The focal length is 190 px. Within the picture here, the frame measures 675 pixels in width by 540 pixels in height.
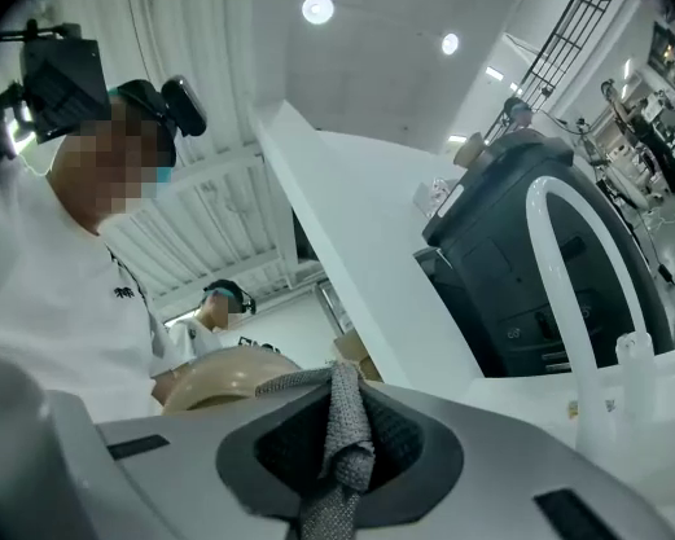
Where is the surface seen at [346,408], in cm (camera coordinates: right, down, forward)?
(0.4, 6.5, 7.9)

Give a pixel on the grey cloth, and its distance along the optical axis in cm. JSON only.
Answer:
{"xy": [347, 443], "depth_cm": 6.3}

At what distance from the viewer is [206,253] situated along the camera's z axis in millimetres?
2266

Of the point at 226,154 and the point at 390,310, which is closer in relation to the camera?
the point at 390,310

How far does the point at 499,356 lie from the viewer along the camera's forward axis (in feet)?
1.791

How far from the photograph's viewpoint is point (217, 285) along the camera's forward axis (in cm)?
90.4

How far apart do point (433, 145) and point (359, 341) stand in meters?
4.582

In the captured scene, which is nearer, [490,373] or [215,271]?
[490,373]

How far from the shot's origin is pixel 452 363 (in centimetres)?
48.1

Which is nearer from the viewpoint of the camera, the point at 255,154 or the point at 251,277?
the point at 255,154

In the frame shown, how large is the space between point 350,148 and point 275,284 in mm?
2626

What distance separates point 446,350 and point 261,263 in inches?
107.34

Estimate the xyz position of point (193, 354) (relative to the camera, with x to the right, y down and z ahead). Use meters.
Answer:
(-0.521, 0.291, 0.578)

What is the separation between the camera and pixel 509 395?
0.309m

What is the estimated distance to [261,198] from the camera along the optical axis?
2041 mm

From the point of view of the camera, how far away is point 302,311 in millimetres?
3525

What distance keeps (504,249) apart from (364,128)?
3.991 metres

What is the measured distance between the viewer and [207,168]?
1.353 meters
